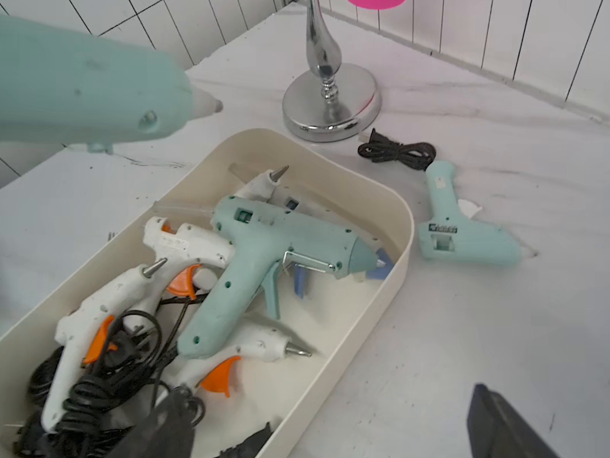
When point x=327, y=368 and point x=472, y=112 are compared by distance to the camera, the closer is point x=327, y=368.
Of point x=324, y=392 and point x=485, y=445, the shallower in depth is point x=485, y=445.
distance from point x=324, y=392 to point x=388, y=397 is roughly 62 mm
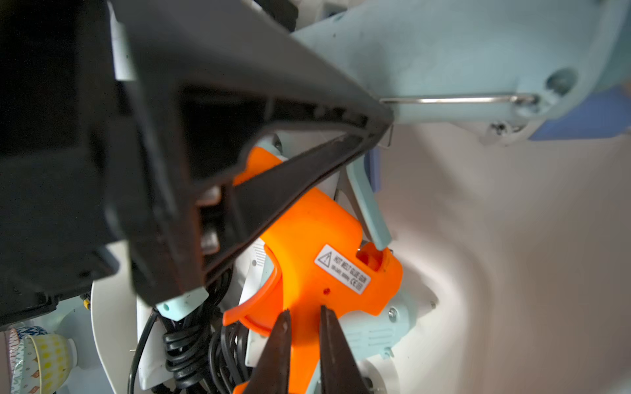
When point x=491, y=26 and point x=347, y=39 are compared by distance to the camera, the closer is point x=491, y=26.
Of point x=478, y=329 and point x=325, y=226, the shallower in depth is point x=325, y=226.
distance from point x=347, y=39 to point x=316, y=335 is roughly 113 mm
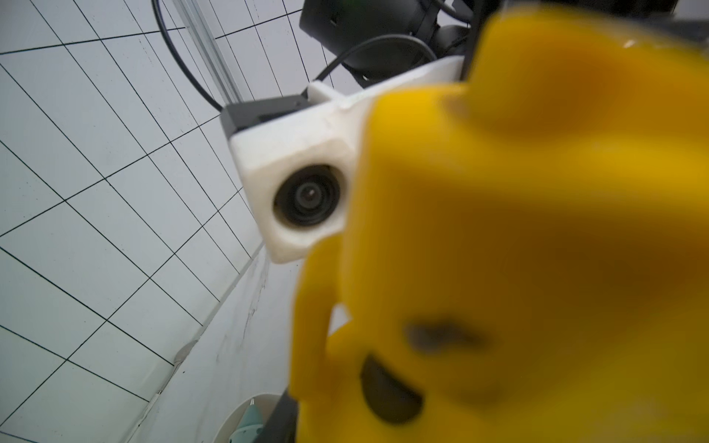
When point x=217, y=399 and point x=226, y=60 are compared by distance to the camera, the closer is point x=217, y=399.
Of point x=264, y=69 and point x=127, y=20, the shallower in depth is point x=127, y=20.
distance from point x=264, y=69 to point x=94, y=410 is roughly 646 mm
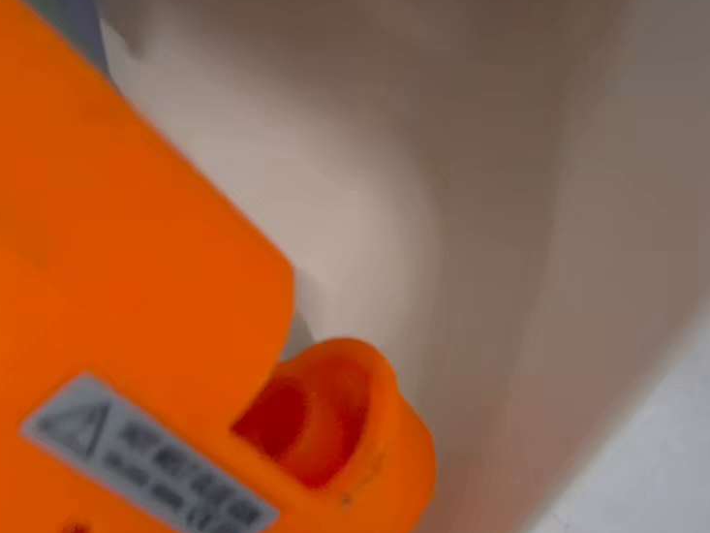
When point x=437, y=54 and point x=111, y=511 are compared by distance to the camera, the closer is point x=111, y=511.
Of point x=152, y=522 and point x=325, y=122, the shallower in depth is point x=152, y=522.
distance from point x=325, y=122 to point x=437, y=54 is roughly 26 mm
